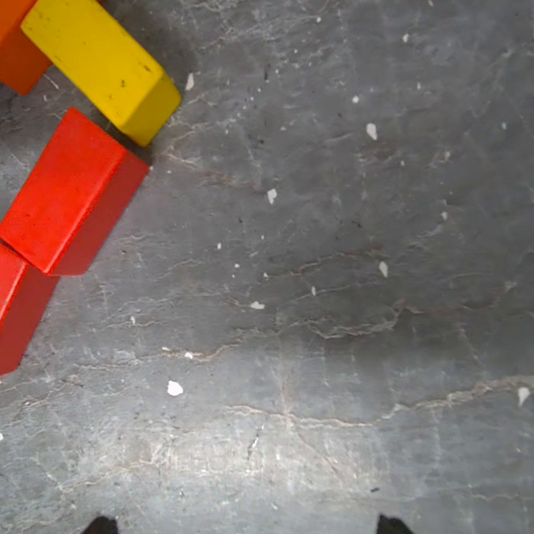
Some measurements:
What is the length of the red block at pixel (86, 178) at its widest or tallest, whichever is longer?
It comes to about 5.9 cm.
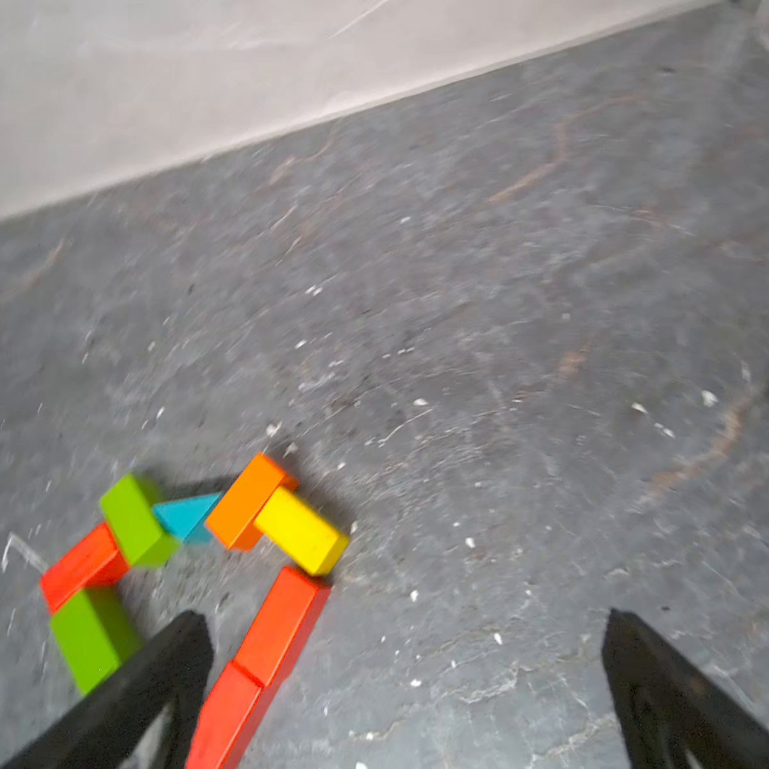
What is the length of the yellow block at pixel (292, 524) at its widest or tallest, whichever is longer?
It comes to about 6.4 cm.
